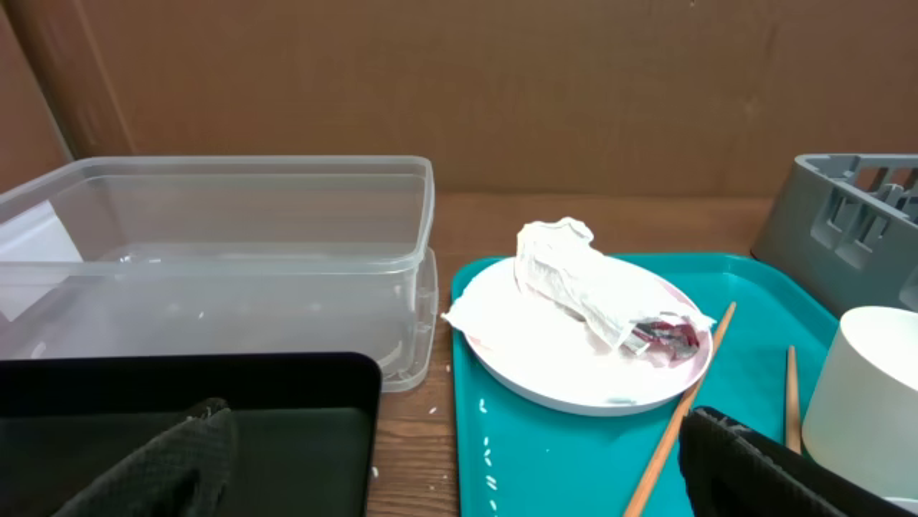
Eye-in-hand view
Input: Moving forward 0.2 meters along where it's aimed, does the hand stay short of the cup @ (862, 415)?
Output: no
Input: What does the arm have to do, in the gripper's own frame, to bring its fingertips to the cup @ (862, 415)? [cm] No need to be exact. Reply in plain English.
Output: In the end effector's own frame, reaching the cup @ (862, 415) takes a move of 20 centimeters right, 10 centimeters down and 10 centimeters forward.
